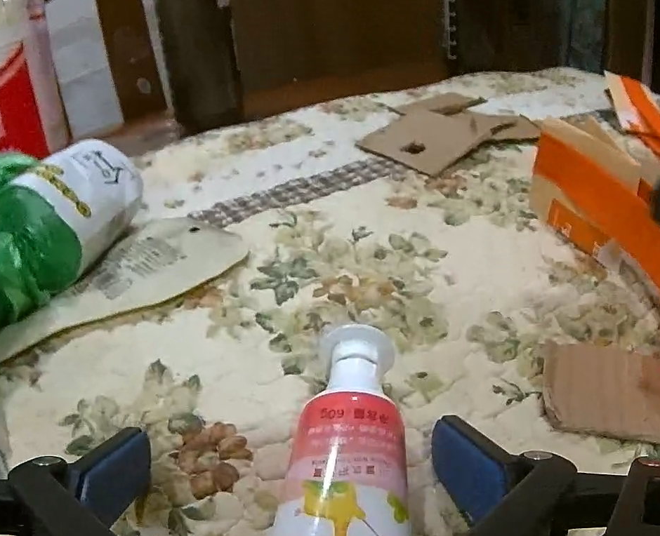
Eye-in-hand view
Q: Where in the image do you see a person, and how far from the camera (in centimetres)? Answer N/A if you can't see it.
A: N/A
Q: Depth order question: does the spot at pixel (x=597, y=403) come after the floral tablecloth @ (x=342, y=267) going away from the camera? Answer N/A if you can't see it.
A: nope
Q: checking depth order, the spot at pixel (x=168, y=124) or the spot at pixel (x=227, y=514) nearer the camera?
A: the spot at pixel (x=227, y=514)
Q: What's the 3D distance the spot at pixel (x=160, y=163) to the spot at pixel (x=334, y=124)? Measure in centimetres. A rough figure will do.
A: ~14 cm
